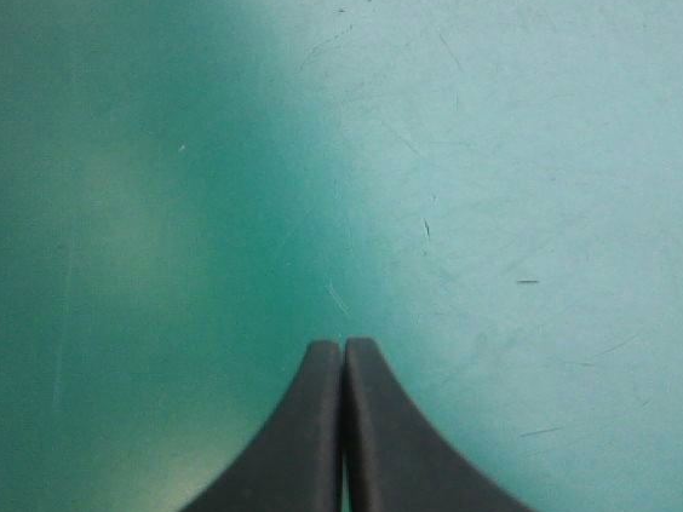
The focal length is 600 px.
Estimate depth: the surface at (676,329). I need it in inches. about 9.7 inches
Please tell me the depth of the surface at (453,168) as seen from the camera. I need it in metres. about 0.283 metres
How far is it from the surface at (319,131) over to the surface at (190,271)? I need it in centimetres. about 9.5 centimetres
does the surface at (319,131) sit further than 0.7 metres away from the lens no
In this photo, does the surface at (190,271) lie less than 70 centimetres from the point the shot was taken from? yes
